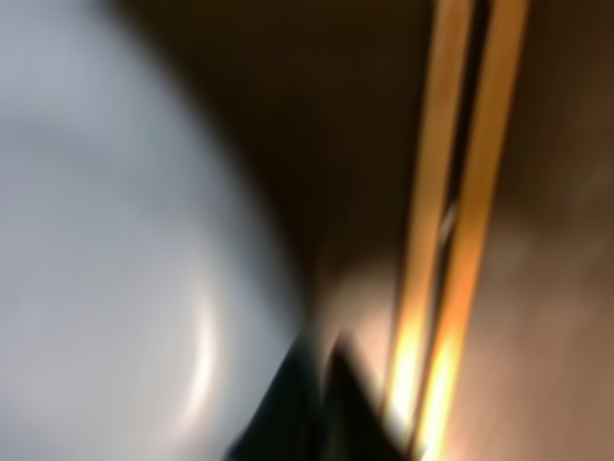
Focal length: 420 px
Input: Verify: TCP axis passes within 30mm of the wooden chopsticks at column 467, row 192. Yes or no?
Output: No
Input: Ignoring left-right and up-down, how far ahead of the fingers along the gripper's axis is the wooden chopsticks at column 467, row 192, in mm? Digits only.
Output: 26
